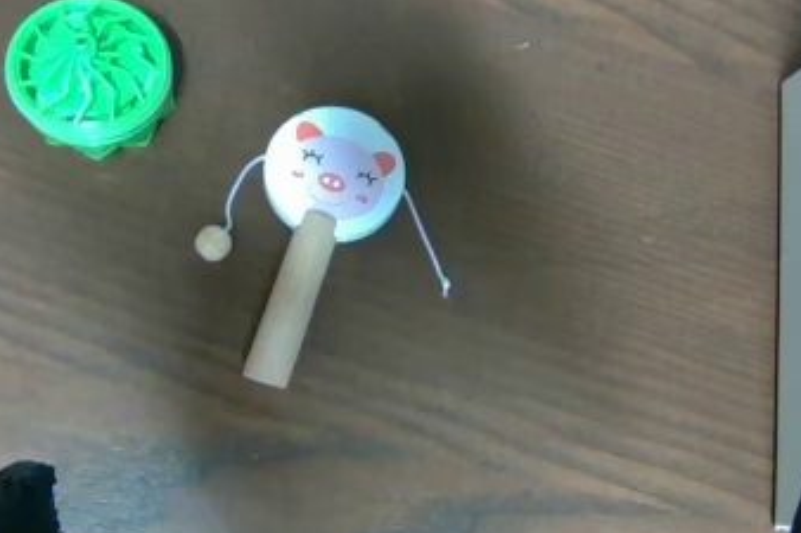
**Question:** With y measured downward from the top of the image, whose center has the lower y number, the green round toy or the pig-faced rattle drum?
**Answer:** The green round toy

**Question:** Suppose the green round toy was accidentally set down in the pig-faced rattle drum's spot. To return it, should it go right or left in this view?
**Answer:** Left

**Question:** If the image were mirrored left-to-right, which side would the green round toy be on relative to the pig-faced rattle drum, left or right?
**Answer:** Right

